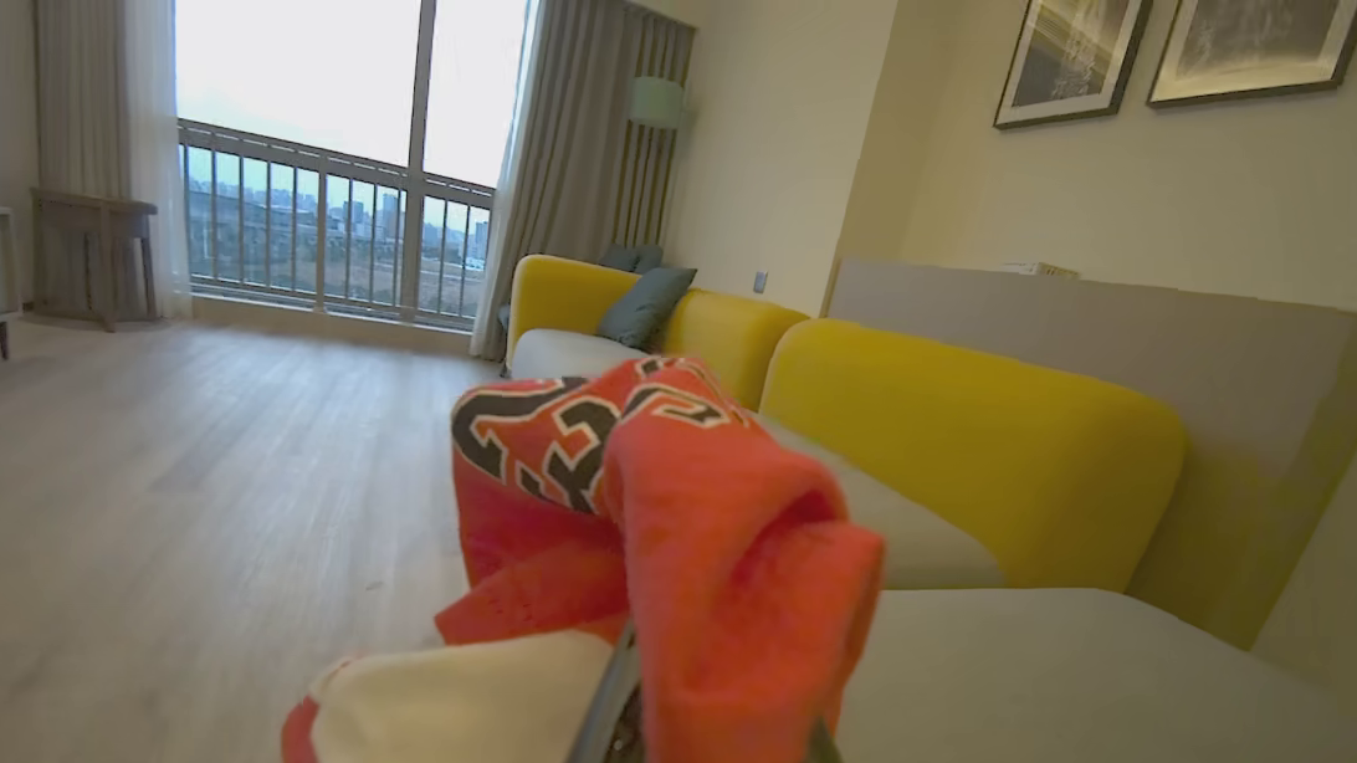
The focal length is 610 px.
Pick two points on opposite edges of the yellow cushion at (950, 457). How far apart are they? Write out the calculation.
Physical size ≈ 105.9 cm
Edges: (762, 412), (1163, 509)
Size in pixels = √((1163 - 762)² + (509 - 412)²) = 413 px
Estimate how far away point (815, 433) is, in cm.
170.5
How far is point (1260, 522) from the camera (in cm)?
100.3
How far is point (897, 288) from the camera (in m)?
1.871
